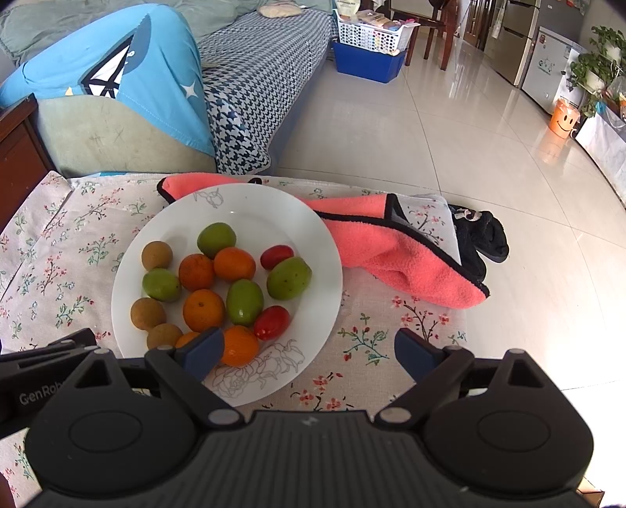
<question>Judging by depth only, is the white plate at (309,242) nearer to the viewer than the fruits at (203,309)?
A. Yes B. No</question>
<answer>B</answer>
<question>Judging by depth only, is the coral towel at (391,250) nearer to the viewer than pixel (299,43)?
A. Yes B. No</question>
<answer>A</answer>
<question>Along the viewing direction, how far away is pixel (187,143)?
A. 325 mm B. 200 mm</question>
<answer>A</answer>
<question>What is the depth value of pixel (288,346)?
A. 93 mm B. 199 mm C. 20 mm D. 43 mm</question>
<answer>B</answer>
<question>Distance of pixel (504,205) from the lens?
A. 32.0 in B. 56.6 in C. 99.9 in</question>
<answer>A</answer>
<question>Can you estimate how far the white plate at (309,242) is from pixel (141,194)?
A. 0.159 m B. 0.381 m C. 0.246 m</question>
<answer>C</answer>
